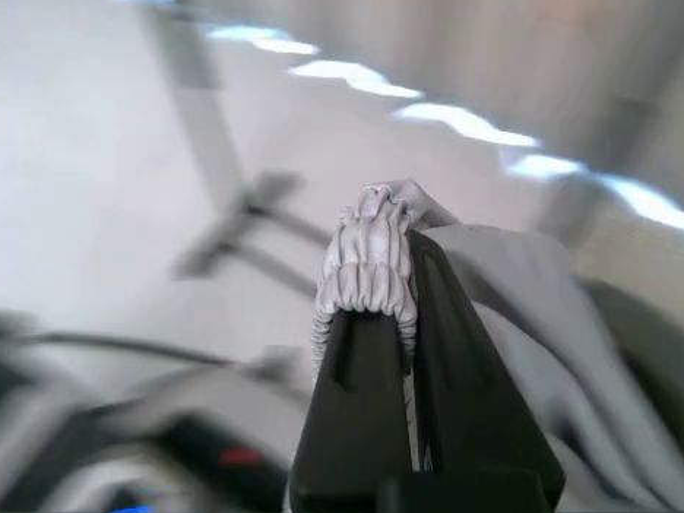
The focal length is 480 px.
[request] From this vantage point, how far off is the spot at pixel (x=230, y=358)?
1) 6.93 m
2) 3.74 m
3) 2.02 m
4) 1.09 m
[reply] 4
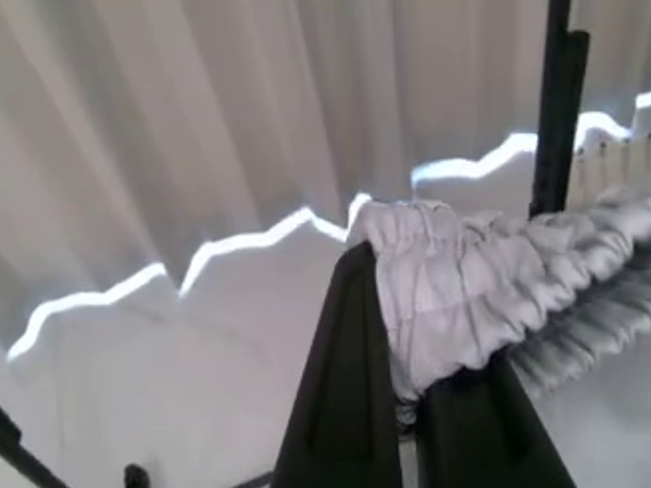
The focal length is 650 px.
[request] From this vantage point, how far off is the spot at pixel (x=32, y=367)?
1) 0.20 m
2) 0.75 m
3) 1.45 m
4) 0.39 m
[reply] 3
